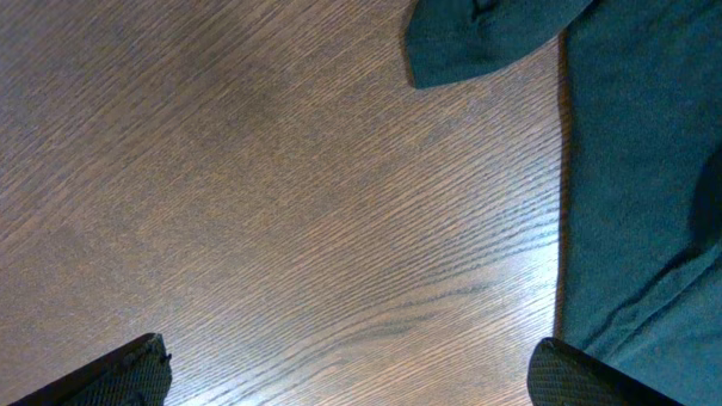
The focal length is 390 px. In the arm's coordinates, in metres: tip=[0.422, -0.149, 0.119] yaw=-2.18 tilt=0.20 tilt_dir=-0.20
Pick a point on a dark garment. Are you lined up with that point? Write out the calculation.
Dark garment: at (647, 317)
Spot straight below the gripper: (367, 222)
Gap right in the picture ~ 0.158 m
Gap up in the picture ~ -0.050 m
Picture right, in the arm's axes = (cos(yaw), sin(yaw)) = (cos(-2.18), sin(-2.18)) = (-0.572, -0.820)
Picture up, in the arm's axes = (-sin(yaw), cos(yaw)) = (0.820, -0.572)
Move = gap right * picture right + gap up * picture up = 0.158 * (-0.572, -0.820) + (-0.050) * (0.820, -0.572) = (-0.131, -0.101) m
Target = tip + move = (0.422, -0.149) + (-0.131, -0.101) = (0.291, -0.250) m
Distance to move = sqrt((-0.131)**2 + (-0.101)**2) = 0.165 m
Lined up (within 0.02 m)? 0.165 >= 0.02, so no
